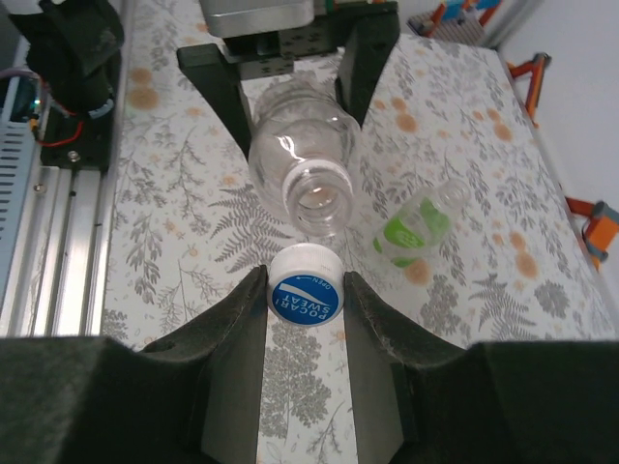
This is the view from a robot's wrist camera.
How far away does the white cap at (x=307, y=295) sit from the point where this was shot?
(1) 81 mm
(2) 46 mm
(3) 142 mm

(3)

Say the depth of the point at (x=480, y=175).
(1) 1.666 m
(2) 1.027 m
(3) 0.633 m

(3)

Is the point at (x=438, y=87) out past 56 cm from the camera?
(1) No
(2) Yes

(2)

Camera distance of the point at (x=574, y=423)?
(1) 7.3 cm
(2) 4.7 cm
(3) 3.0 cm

(3)

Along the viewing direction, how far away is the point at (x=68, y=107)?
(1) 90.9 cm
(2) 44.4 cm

(2)

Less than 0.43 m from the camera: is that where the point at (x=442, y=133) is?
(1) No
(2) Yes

(1)

